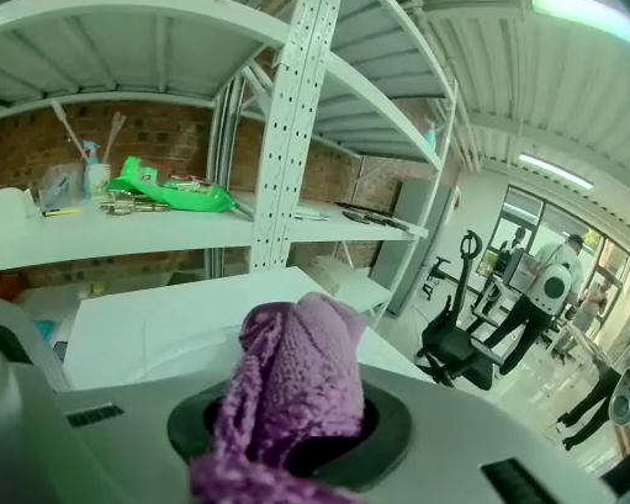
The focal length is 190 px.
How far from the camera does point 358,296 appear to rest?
1.079 meters

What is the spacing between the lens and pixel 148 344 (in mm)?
107

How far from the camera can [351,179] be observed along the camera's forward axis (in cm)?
150.9

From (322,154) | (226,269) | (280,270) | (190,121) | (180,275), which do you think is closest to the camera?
(280,270)

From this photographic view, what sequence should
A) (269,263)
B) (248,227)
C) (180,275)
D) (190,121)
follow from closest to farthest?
(248,227), (269,263), (180,275), (190,121)

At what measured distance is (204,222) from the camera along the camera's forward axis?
31.5cm

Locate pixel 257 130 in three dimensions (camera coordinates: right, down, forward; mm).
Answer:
(-295, -660, 875)

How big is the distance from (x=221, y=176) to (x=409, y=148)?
92.6cm

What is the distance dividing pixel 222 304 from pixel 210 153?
0.819m

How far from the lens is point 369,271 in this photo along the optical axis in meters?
2.349

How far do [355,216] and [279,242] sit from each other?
17.91 inches

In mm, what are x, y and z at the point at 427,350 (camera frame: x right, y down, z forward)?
(809, 679, 1129)

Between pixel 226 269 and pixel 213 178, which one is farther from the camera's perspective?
pixel 226 269

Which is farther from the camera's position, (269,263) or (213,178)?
(213,178)

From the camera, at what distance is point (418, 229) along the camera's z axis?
3.079 feet

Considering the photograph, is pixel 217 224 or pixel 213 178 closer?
pixel 217 224

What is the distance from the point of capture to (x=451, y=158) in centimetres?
301.8

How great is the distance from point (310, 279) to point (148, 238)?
0.285 metres

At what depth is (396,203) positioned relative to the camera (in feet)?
7.105

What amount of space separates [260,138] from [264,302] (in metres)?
1.006

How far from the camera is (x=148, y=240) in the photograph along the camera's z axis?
247 mm

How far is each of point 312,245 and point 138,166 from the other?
4.234ft

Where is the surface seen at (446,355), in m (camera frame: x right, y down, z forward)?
(0.877, 0.652, 0.992)
